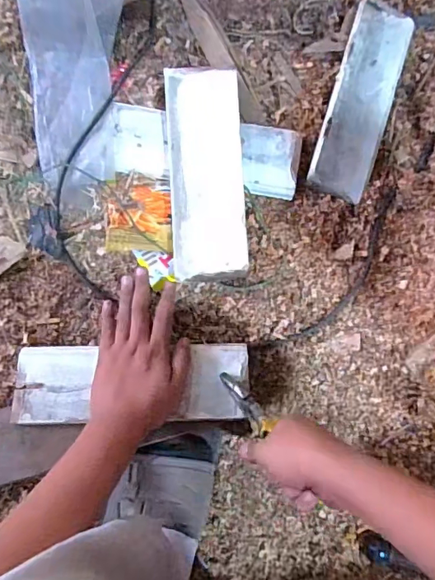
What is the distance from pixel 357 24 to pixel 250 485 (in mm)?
632

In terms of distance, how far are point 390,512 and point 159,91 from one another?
1.818ft

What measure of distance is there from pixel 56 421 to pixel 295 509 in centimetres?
33.4

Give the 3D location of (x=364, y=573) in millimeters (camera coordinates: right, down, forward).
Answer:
(186, 360, 590)

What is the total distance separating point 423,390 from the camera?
1.885 ft

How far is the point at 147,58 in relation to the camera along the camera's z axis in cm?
62.8

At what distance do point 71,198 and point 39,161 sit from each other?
6.1 centimetres

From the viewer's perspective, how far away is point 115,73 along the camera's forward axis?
0.619 meters

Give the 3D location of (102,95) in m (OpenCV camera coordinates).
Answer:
(-0.151, -0.256, 0.613)

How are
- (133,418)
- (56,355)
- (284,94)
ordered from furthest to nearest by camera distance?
(284,94) > (56,355) > (133,418)

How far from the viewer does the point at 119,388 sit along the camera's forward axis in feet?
1.660

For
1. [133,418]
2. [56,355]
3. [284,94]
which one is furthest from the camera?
[284,94]

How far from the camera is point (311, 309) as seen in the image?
60.1cm

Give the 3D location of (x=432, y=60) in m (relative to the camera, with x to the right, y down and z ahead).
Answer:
(0.311, -0.331, 0.672)

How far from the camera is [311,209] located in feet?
2.013

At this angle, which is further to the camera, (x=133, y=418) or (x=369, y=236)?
(x=369, y=236)

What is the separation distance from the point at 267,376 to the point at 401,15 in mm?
529

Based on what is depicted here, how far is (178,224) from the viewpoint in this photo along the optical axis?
0.579 meters

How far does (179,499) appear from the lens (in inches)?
21.60

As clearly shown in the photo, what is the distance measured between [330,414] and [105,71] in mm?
546

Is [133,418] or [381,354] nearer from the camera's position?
[133,418]

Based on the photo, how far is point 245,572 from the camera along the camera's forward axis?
597 millimetres

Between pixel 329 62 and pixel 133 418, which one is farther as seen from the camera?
pixel 329 62
